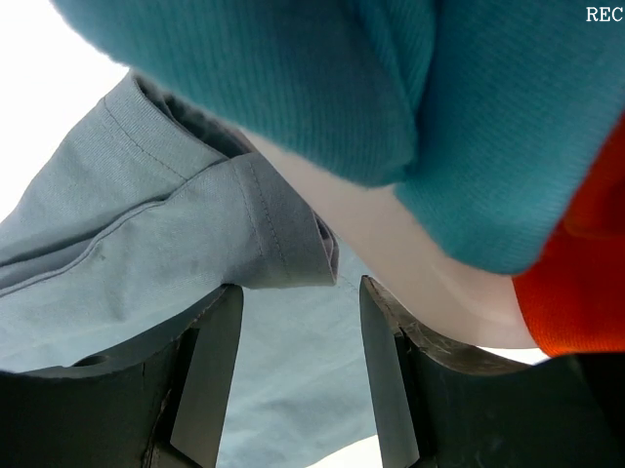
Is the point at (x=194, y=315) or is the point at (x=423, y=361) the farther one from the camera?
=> The point at (x=194, y=315).
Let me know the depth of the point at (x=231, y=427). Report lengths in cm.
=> About 29.6 cm.
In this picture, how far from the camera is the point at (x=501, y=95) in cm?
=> About 3.9 cm.
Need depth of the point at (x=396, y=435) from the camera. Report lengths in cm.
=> About 8.0 cm.
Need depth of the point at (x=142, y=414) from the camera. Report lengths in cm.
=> About 6.1 cm.
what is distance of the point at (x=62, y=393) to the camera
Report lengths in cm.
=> About 4.4 cm.
